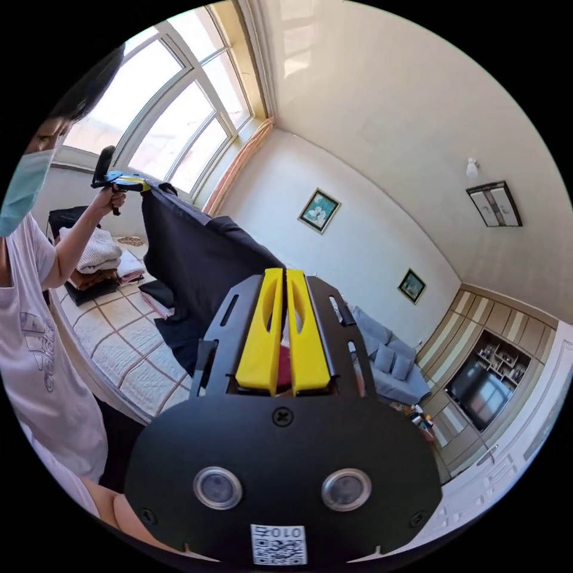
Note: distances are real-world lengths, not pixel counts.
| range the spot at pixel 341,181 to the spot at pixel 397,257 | 164 cm |
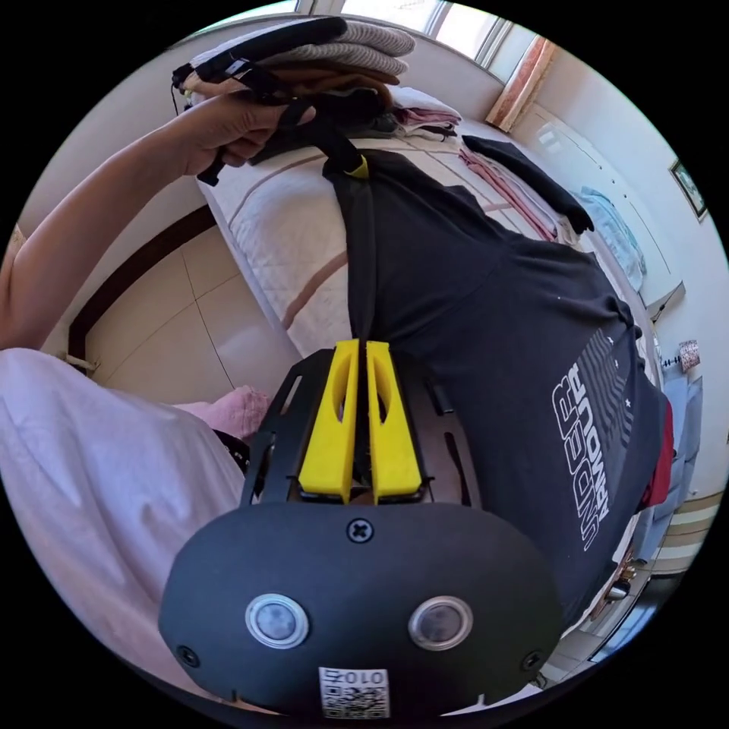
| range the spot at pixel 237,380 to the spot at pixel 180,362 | 28 cm |
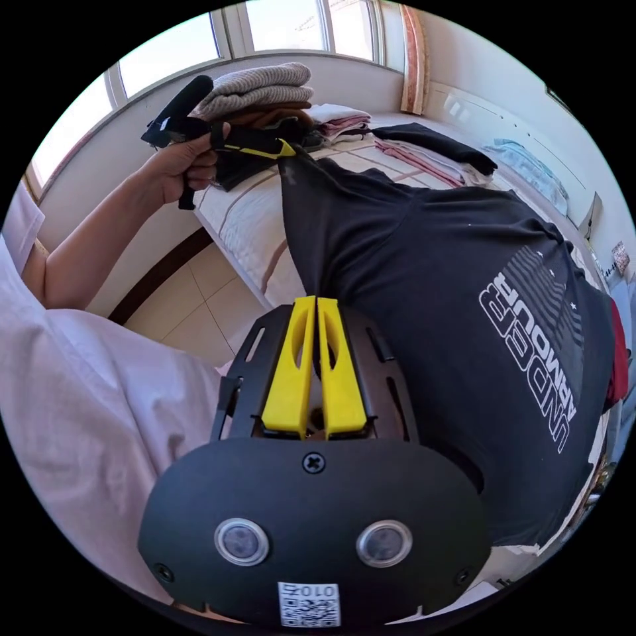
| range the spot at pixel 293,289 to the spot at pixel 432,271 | 17 cm |
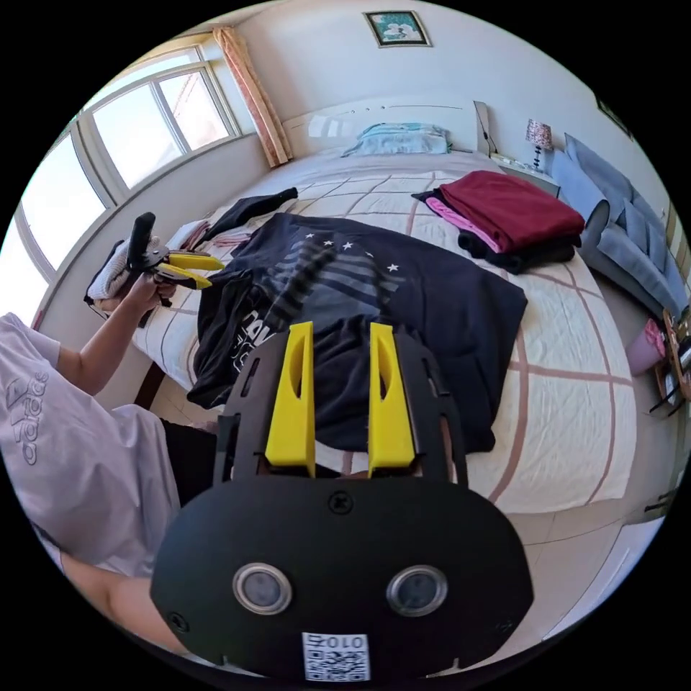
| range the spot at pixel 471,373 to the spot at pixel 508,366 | 6 cm |
